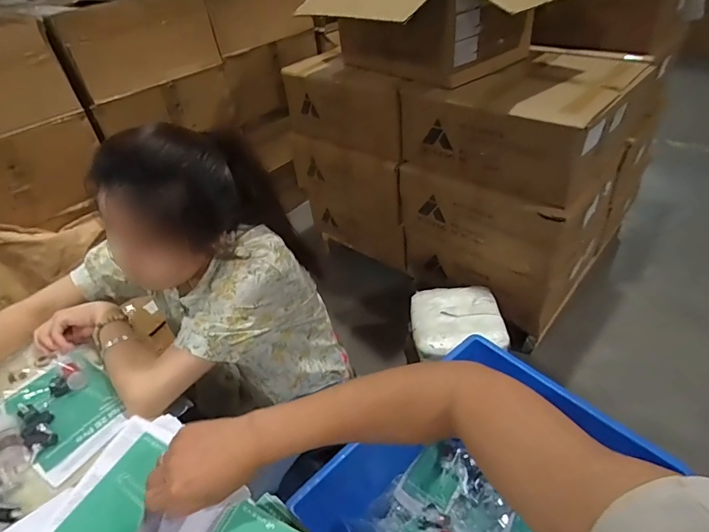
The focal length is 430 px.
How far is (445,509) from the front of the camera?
43.13 inches

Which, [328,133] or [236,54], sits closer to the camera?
[328,133]

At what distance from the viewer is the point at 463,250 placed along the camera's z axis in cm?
137.7

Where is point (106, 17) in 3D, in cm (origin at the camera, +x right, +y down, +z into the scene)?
(-77.5, -77.5, 134.3)

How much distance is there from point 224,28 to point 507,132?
46.38 inches

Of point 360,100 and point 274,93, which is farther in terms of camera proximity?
point 274,93

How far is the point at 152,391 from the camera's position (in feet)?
1.90

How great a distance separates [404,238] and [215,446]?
3.935 feet

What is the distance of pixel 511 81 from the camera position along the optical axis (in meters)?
1.16

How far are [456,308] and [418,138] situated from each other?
1.700ft

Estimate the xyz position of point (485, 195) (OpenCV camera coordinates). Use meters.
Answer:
(0.365, -0.197, 1.200)

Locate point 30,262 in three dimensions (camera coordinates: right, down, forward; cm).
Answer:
(-94.6, -1.0, 125.5)

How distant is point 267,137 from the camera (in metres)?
1.76

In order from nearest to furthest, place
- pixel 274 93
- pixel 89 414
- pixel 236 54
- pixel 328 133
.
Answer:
pixel 89 414
pixel 328 133
pixel 236 54
pixel 274 93

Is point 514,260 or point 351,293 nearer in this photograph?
point 514,260

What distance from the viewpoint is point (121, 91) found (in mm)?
1440

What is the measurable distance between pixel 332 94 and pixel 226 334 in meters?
1.03

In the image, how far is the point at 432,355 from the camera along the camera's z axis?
3.888 ft

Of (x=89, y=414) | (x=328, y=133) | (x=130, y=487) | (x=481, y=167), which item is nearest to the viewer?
(x=130, y=487)

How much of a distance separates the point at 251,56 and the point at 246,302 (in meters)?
1.47

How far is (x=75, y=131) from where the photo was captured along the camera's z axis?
136.2cm

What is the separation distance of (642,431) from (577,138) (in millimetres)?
1011

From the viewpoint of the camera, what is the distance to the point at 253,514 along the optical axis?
43.1 cm
